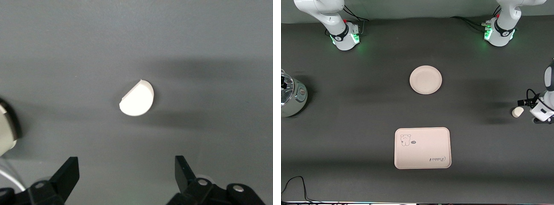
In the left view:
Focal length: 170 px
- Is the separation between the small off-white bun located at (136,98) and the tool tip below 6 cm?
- No.
